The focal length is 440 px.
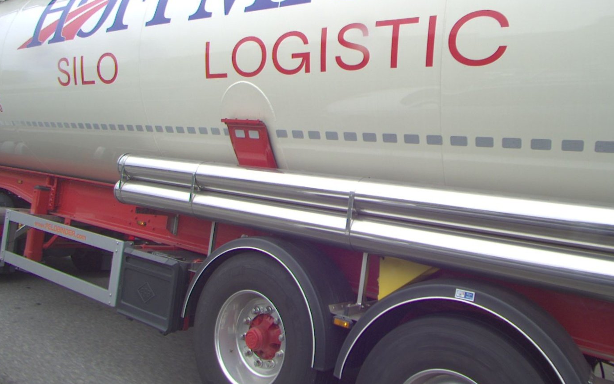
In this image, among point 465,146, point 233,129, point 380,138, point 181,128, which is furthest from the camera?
point 181,128

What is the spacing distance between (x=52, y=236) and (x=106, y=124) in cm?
112

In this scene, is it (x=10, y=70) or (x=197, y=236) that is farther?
(x=10, y=70)

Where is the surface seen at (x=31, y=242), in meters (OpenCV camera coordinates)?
(-3.09, 0.56, 5.33)

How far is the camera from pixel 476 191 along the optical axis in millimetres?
2218

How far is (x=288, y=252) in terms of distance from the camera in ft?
10.6

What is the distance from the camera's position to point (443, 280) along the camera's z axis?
248cm

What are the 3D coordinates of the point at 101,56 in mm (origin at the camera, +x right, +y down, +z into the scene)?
(-1686, -1074, 3914)

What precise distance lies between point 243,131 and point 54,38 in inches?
101

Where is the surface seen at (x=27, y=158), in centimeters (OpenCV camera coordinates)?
(-328, -37, 563)

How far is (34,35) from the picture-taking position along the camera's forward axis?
4697 mm

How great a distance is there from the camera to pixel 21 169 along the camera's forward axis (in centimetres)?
611

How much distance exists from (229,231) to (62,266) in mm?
3307

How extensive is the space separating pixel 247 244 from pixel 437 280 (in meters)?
1.59

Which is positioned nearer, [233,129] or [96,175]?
[233,129]

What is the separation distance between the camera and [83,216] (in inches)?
184

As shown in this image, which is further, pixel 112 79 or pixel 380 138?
pixel 112 79

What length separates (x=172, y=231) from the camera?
4002 mm

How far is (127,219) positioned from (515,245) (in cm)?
358

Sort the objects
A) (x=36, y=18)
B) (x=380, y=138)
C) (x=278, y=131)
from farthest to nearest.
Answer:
(x=36, y=18), (x=278, y=131), (x=380, y=138)

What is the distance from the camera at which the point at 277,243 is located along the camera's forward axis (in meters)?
3.29

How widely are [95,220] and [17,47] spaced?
1873mm

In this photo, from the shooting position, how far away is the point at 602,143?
5.56ft
